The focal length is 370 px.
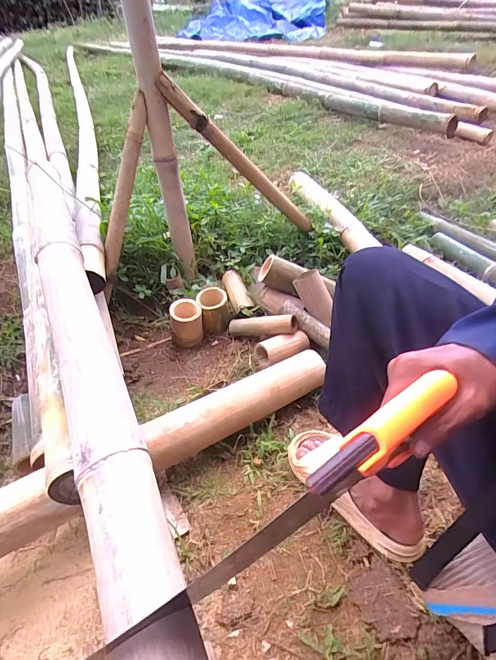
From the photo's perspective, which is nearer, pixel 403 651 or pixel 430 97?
pixel 403 651

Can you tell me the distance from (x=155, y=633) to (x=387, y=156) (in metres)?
1.640

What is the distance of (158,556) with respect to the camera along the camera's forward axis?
0.362 m

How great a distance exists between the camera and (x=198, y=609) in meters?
0.542

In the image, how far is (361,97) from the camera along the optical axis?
1775mm

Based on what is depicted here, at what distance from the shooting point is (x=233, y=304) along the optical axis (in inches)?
40.48

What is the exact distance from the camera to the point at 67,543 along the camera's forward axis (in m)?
0.608

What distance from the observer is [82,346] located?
52.5 cm

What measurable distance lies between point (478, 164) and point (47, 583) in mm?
1819

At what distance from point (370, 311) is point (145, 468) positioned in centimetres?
33.7

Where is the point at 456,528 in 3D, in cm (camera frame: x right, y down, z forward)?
(23.3, 22.2, 41.2)

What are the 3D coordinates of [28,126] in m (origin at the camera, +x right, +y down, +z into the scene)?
(-1.111, -1.032, 1.864)

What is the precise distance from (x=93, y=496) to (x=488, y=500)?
41.6 centimetres

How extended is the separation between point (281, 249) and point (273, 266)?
0.618 ft

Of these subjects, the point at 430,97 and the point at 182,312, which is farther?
the point at 430,97

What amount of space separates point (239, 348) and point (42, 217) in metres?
0.530

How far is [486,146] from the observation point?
1.499m

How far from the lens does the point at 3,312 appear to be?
98.7cm

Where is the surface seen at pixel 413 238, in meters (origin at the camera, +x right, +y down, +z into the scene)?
(0.530, -0.293, 1.179)

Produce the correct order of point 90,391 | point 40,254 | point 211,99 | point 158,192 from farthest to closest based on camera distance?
1. point 211,99
2. point 158,192
3. point 40,254
4. point 90,391

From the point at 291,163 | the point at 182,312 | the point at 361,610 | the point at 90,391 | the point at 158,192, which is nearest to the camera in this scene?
the point at 90,391

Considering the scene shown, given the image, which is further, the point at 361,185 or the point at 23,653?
the point at 361,185

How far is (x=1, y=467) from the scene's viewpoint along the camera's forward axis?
72.6cm
